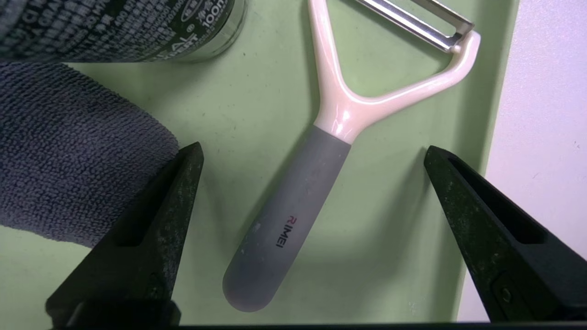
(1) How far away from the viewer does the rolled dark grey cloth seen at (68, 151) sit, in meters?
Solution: 0.086 m or so.
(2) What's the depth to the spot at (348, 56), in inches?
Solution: Approximately 4.6 in.
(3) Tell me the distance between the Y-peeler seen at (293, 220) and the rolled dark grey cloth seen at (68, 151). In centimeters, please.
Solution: ~7.6 cm
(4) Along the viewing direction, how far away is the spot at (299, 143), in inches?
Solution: 4.9 in.
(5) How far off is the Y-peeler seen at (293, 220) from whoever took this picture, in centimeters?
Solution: The camera is 11.4 cm from the Y-peeler seen at (293, 220).
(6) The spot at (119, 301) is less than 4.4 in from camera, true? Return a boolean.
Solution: True
